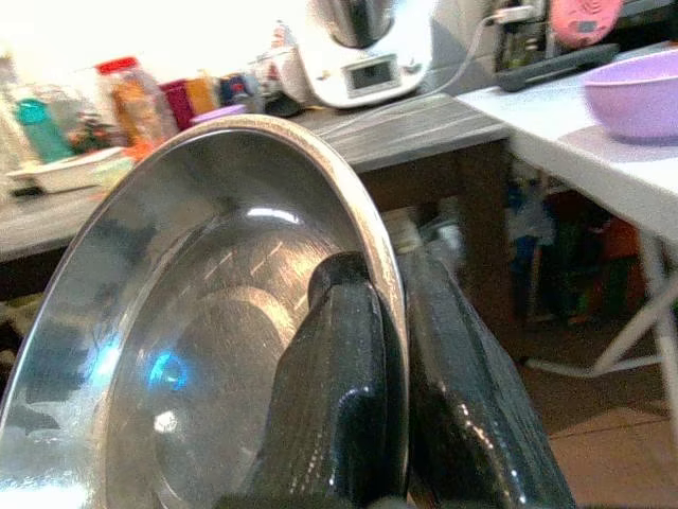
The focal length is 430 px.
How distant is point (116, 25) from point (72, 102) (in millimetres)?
245

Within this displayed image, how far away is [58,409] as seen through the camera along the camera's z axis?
0.548ft

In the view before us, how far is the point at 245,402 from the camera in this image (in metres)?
0.140

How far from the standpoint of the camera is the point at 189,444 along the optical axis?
150 mm

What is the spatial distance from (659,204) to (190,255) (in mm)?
342

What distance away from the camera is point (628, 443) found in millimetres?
872

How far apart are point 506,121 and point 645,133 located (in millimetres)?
234

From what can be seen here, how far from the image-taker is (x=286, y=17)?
1112 millimetres

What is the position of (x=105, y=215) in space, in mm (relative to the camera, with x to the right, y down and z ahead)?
(-89, -13, 163)

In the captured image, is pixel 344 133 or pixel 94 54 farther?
pixel 94 54

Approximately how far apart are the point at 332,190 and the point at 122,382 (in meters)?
0.129

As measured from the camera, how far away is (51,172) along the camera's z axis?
0.933 metres

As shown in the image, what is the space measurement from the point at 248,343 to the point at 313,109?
1.042 meters

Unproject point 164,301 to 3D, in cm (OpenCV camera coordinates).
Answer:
(-7.3, 2.1, 17.9)

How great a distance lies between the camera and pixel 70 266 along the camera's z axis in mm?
168

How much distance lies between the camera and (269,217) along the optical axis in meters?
0.155

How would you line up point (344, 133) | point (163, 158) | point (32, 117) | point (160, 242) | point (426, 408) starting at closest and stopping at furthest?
point (426, 408)
point (163, 158)
point (160, 242)
point (344, 133)
point (32, 117)

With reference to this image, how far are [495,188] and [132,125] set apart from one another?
94.4 cm

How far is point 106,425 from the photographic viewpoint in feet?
0.561

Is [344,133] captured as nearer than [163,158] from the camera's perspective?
No

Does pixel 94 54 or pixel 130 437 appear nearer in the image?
pixel 130 437

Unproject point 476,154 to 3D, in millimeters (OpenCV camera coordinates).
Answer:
(188, -133, 596)

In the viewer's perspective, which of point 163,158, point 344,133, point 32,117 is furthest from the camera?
point 32,117
